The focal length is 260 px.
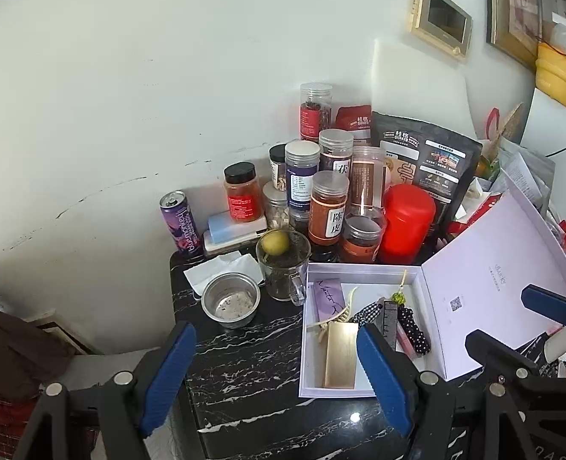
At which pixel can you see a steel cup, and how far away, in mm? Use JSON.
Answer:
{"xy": [230, 300], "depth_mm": 463}

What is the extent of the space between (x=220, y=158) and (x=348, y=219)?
0.867 feet

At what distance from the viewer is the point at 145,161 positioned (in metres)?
0.427

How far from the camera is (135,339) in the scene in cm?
73.1

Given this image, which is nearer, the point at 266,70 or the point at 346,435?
the point at 346,435

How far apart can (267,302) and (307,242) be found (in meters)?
0.137

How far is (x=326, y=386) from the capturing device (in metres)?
0.314

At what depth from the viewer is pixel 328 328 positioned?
355 mm

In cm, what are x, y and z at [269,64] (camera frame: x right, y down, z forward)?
(-2.0, -29.5, 39.8)

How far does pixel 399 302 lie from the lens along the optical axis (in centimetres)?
42.3

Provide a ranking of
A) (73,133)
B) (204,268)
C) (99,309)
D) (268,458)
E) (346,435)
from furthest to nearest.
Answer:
(99,309) → (204,268) → (73,133) → (346,435) → (268,458)

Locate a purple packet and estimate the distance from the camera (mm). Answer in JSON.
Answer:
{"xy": [329, 297], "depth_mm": 442}

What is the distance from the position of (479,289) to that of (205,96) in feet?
1.760

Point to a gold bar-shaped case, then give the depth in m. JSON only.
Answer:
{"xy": [340, 360], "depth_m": 0.330}

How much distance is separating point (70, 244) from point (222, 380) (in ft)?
1.483

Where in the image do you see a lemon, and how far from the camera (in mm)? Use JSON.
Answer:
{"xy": [275, 242], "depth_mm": 504}

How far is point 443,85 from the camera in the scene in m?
0.494

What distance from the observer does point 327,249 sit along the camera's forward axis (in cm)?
45.2

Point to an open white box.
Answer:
(310, 328)

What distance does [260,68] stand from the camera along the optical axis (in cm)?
39.8

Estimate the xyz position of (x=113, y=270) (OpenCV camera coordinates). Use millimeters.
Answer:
(-415, 90, 538)

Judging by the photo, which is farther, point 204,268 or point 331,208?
point 204,268

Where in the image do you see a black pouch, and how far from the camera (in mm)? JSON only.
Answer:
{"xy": [428, 162], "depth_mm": 455}
